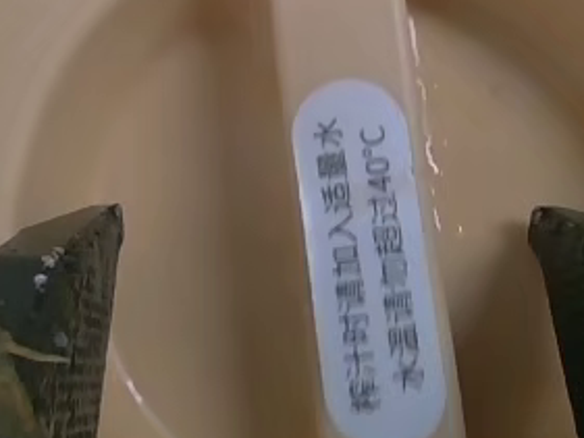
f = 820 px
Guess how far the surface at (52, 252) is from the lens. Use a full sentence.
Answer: Measured from the camera, the surface at (52, 252) is 88 millimeters away.
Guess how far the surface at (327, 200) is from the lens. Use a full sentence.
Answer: Measured from the camera, the surface at (327, 200) is 87 millimeters away.
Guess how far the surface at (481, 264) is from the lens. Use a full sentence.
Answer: Measured from the camera, the surface at (481, 264) is 104 millimeters away.
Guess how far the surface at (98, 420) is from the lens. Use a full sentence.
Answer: Measured from the camera, the surface at (98, 420) is 99 millimeters away.
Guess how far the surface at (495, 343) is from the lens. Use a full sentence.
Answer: Measured from the camera, the surface at (495, 343) is 103 millimeters away.
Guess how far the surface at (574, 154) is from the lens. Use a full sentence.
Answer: Measured from the camera, the surface at (574, 154) is 104 millimeters away.
